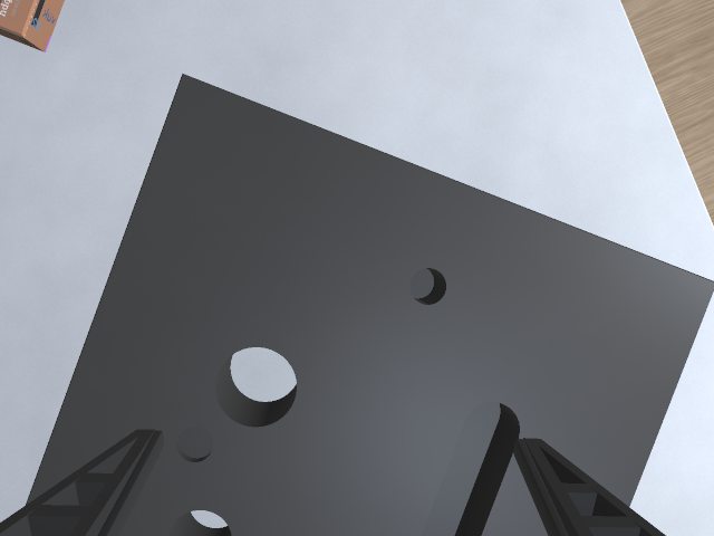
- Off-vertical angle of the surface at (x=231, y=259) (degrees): 90
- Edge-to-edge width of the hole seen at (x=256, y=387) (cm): 2.9
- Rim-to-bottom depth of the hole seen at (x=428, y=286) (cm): 2.2
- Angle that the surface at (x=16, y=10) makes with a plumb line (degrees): 90
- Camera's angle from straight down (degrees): 4
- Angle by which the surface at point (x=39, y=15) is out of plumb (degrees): 0
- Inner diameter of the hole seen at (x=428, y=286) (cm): 1.3
